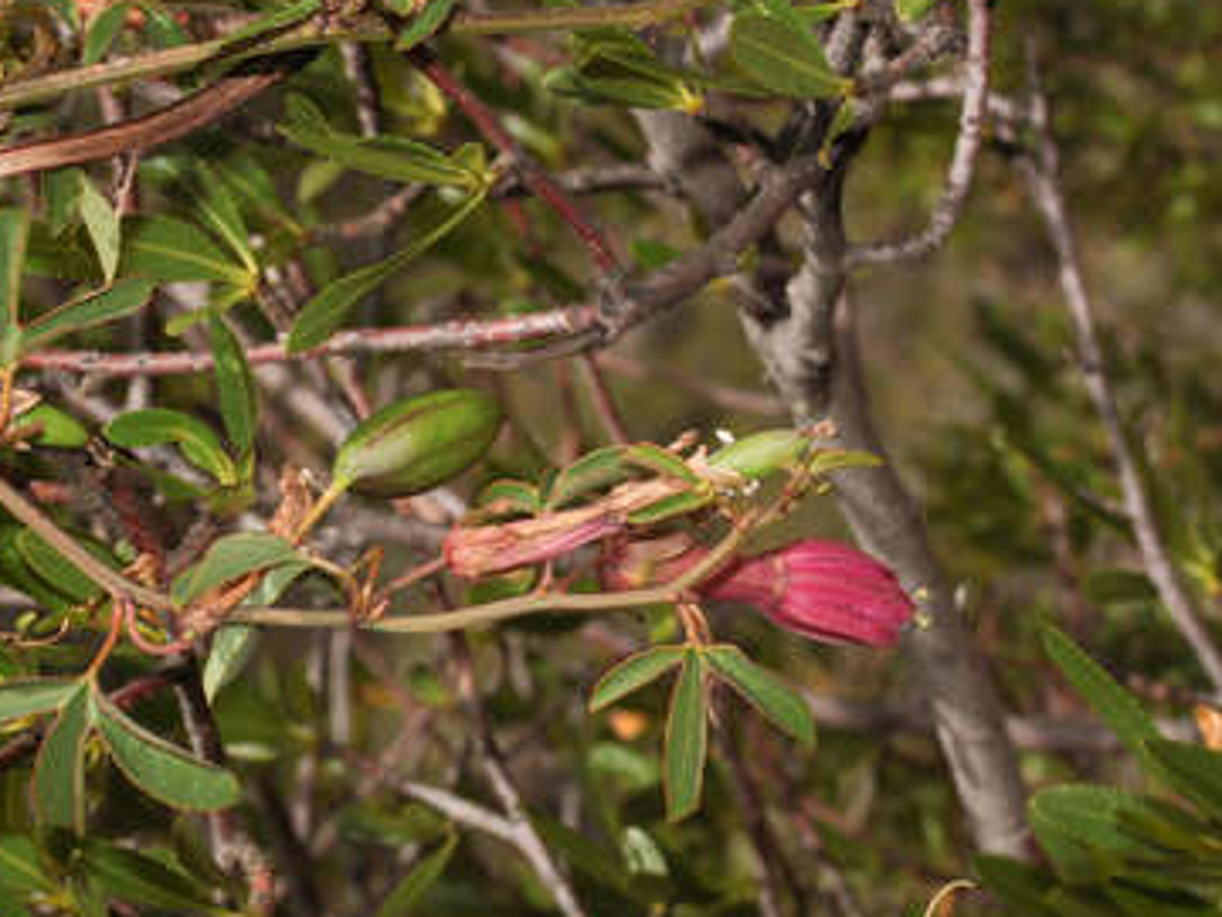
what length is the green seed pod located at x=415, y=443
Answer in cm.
2.1
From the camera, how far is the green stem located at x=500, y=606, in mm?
251
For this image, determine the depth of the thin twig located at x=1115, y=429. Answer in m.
0.381
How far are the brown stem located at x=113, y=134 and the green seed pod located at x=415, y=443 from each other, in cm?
4.9
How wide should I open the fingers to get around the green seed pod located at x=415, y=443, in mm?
11
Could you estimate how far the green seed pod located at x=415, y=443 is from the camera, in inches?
10.6
